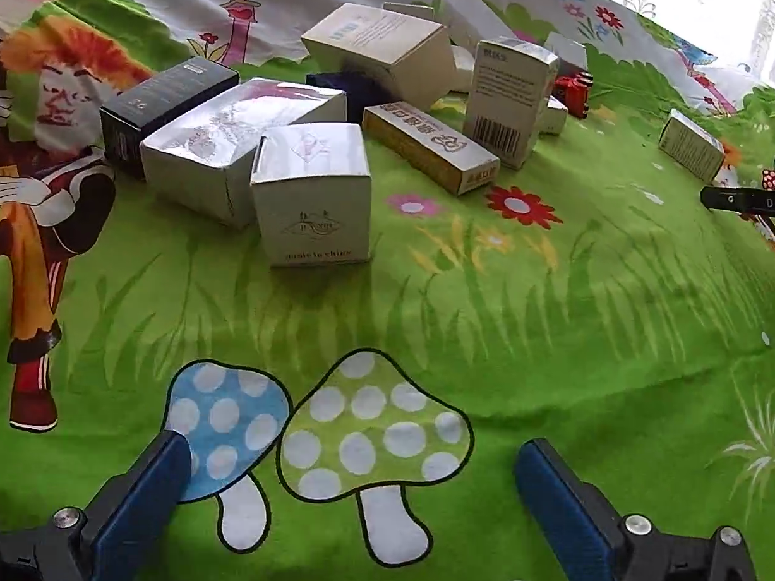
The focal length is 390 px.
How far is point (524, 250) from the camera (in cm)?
16.2
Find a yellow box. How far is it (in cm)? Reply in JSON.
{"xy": [431, 148], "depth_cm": 17.9}
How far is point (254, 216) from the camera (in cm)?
16.8
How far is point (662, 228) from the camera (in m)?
0.18
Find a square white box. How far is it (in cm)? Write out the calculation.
Position in the image: (312, 195)
Opposite edges: (252, 197), (371, 188)
Size in pixels = √((371 − 252)² + (197 − 188)²) = 119 px
True size ≈ 4.0 cm
Depth = focal length × true size ÷ size in pixels = 390 × 4.0 ÷ 119 = 13.1 cm
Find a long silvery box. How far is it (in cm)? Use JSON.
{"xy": [235, 148], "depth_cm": 14.5}
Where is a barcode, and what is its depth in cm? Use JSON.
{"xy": [498, 137], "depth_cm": 19.2}
